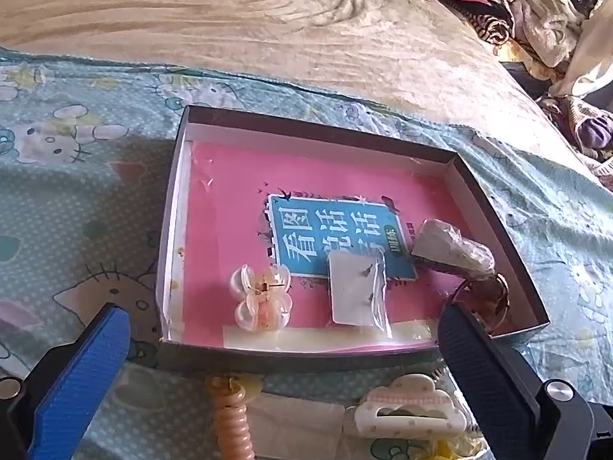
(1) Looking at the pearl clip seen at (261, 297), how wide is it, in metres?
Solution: 0.03m wide.
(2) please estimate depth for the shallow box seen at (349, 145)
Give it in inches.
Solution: Looks like 15in.
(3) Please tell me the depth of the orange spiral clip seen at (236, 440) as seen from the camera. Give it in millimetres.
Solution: 177mm, roughly.
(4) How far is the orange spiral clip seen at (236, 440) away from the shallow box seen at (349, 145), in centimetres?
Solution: Straight line: 29cm.
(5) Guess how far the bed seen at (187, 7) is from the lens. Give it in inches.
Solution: 25in from the camera.
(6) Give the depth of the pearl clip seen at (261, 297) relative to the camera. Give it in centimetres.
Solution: That's 23cm.
